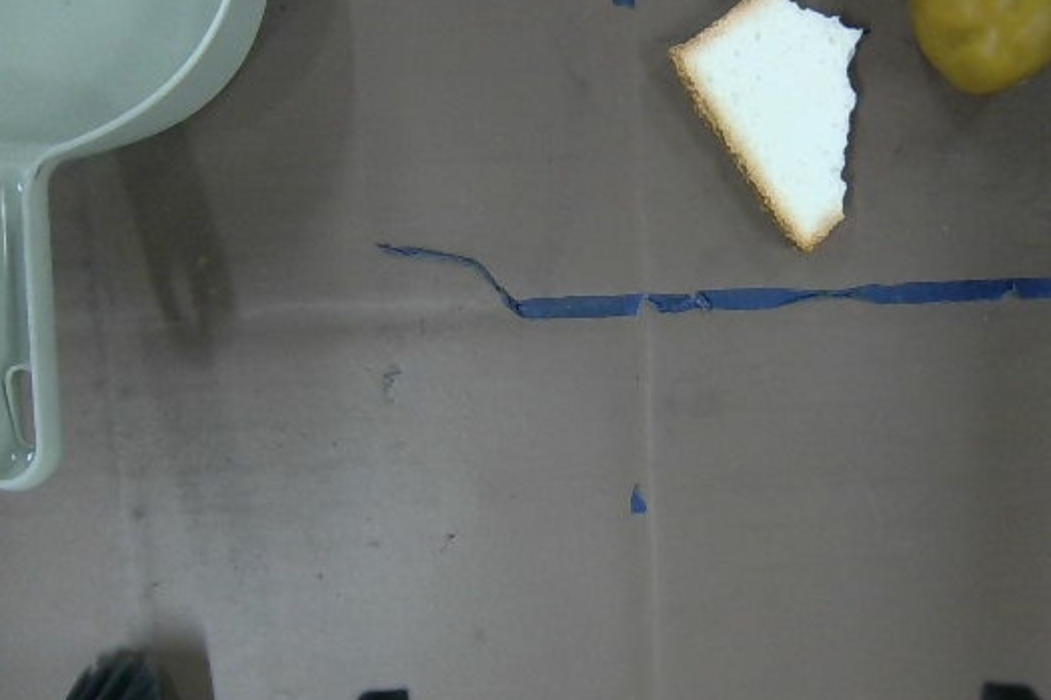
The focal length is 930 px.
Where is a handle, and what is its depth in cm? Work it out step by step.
Position in the image: (21, 435)
Edges: (19, 169), (19, 489)
Span in pixels = 489 − 169 = 320 px
Physical span ≈ 12.5 cm
Distance from the camera = focal length × physical span / span in pixels = 930 × 12.5 / 320 = 36.3 cm
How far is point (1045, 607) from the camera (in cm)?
46.4
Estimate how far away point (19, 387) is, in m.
0.365
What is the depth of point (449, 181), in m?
0.430
